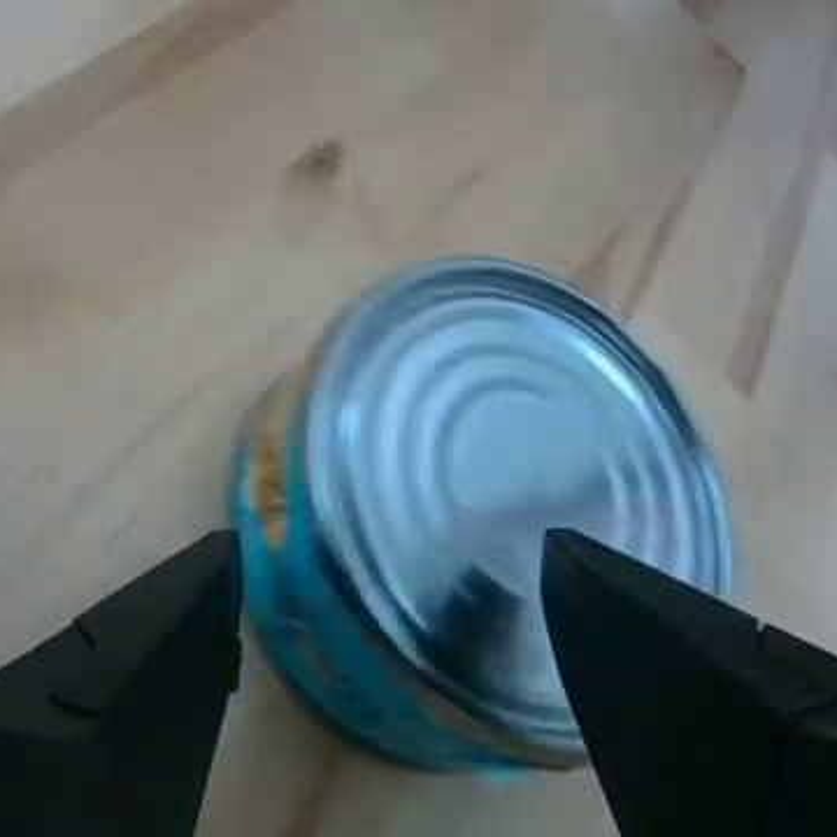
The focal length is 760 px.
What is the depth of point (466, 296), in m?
0.13
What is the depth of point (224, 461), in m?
0.13
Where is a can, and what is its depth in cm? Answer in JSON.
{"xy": [475, 421], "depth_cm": 11.9}
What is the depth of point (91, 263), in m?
0.14
